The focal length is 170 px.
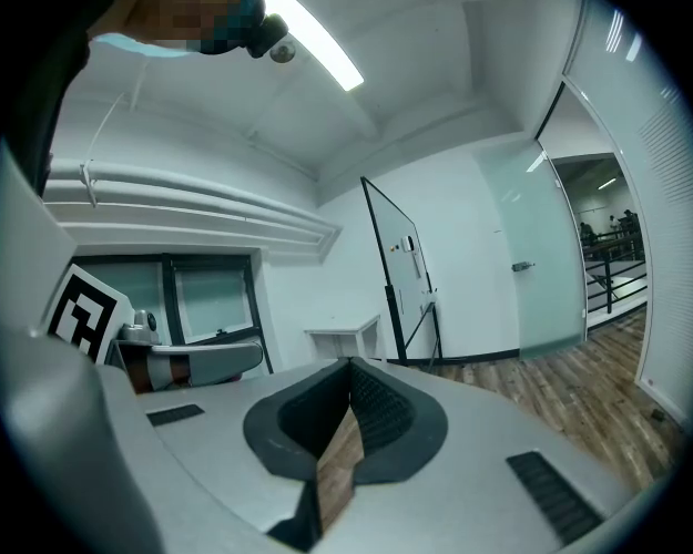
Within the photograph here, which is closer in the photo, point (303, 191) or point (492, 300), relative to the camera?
point (492, 300)

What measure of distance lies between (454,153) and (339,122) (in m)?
1.574

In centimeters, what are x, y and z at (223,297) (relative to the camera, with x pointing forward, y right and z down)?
(161.8, -136.8, 23.1)

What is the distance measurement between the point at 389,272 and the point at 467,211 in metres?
1.492

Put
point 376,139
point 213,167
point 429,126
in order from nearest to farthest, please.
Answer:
point 213,167, point 429,126, point 376,139

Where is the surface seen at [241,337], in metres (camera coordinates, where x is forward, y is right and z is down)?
(1.656, -1.188, 0.683)

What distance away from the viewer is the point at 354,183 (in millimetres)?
2292

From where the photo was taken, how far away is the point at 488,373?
1268mm

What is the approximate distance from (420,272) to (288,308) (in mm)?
1536

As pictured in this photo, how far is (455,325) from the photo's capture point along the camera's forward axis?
5.466 ft

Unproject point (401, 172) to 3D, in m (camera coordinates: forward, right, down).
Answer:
(1.843, 0.696, -1.321)

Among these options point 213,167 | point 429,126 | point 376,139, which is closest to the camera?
point 213,167

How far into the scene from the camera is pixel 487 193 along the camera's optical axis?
4.439 ft

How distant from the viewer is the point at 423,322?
1.858 m

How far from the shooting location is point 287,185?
2.182m

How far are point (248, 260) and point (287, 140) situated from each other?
5.856 ft

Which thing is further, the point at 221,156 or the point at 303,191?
the point at 303,191

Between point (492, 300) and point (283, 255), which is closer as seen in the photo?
point (492, 300)

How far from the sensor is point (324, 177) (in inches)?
101.86

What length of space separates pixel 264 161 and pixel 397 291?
2.407 m

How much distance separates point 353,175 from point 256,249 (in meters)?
1.748

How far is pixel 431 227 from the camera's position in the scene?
173.3 cm

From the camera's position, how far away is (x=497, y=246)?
137.1 cm
